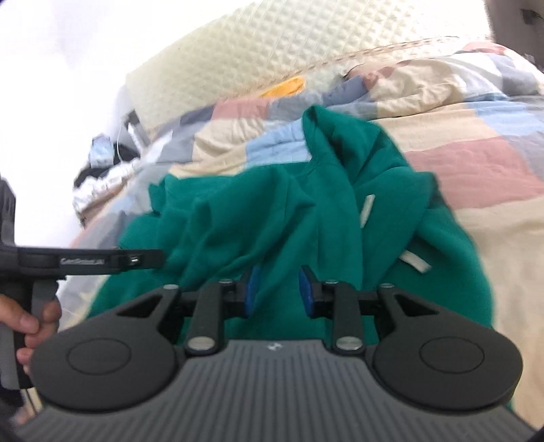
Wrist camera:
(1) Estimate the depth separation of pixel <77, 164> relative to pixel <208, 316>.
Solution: roughly 105.5 cm
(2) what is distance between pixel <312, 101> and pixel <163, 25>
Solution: roughly 97.9 cm
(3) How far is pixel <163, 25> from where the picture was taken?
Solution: roughly 91.2 cm
